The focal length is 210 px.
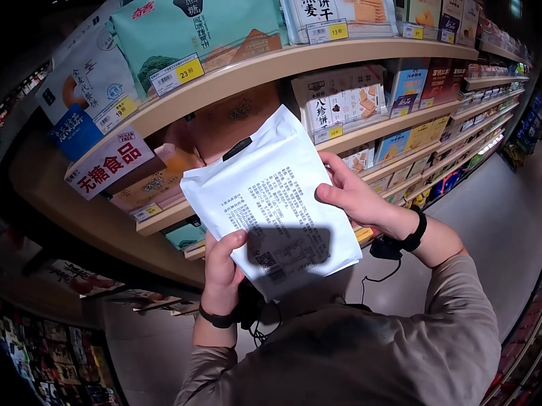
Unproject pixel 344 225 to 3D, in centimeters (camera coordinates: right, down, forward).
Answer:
(10.2, 3.2, 27.8)

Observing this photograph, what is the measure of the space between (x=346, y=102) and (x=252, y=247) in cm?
38.4

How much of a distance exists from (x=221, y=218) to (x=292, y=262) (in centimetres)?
11.7

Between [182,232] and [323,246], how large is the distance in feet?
1.639

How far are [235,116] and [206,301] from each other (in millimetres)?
393

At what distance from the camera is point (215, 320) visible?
0.328 m

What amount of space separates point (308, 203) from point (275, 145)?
85 mm

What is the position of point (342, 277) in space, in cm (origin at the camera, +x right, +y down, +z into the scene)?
(49.1, 52.1, 132.0)

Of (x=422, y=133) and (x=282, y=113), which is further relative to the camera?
(x=422, y=133)

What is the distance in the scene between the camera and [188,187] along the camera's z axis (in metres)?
0.262

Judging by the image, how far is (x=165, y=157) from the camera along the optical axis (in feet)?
1.176

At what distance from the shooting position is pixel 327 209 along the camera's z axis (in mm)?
272

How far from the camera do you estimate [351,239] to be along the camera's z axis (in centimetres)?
28.4

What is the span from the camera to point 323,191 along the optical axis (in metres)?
0.240

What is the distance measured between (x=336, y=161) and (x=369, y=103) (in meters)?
0.281

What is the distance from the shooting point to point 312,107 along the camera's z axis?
0.417 m

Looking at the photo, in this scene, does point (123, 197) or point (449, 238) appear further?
point (123, 197)

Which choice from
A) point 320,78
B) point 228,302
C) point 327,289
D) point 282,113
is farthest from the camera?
point 327,289

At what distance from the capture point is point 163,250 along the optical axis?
2.100 feet

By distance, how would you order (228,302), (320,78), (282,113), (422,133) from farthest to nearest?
(422,133), (320,78), (228,302), (282,113)

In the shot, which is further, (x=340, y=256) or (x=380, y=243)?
(x=380, y=243)

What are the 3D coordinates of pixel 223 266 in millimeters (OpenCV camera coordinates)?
(-68, 89, 277)

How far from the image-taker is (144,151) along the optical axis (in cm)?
29.9
